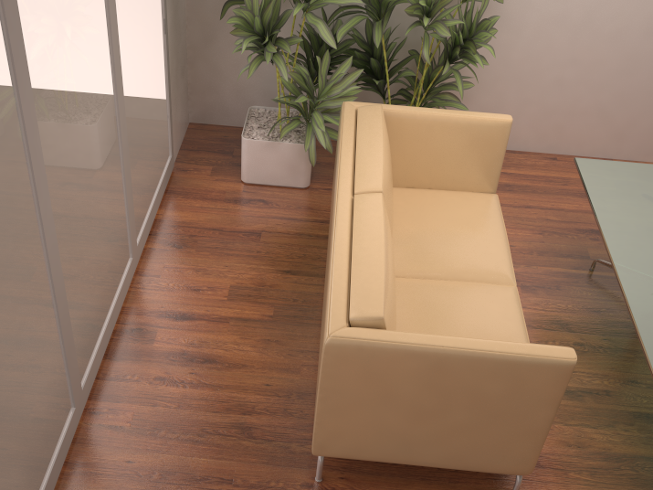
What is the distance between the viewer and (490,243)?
389 centimetres

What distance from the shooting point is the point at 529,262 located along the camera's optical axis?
4511 millimetres

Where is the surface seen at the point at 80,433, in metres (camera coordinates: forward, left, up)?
(3.30, 1.03, -0.79)

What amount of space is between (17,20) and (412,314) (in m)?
1.93

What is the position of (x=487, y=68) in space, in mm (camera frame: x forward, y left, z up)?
(5177, -1003, 1102)

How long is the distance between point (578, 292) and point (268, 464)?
2.01 meters

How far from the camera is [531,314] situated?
416cm

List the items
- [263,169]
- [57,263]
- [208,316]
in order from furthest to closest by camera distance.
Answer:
[263,169], [208,316], [57,263]

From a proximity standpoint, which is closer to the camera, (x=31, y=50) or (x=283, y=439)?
(x=31, y=50)

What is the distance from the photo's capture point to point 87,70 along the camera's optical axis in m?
3.09

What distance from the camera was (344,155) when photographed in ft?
12.2

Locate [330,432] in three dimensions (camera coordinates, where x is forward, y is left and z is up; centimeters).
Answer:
(302, -1, -71)

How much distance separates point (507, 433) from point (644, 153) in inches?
125

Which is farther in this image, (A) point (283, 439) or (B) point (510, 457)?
(A) point (283, 439)

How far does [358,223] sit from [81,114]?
1153 mm

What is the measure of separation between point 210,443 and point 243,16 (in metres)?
2.22

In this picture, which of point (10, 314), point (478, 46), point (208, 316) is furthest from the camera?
point (478, 46)

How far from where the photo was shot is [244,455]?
3.28 meters

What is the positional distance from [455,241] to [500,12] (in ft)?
5.89

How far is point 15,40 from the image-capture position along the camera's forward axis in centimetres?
236

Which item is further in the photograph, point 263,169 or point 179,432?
point 263,169

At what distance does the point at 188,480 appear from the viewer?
10.4ft

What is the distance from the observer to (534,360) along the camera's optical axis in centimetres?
275
